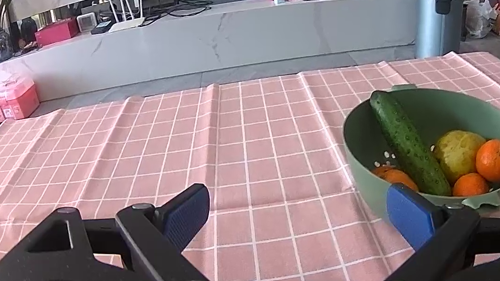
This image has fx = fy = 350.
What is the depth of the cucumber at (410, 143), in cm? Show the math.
Actual span: about 3.2 cm
Opposite edges: (394, 154), (420, 137)
Span in the image = sqrt((420 - 394)^2 + (154 - 137)^2) = 31 px
Distance = focal length * actual span / span in the image = 350 * 3.2 / 31 = 36.1 cm
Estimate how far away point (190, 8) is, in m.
1.826
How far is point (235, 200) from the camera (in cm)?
37.5
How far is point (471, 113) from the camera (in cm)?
37.6
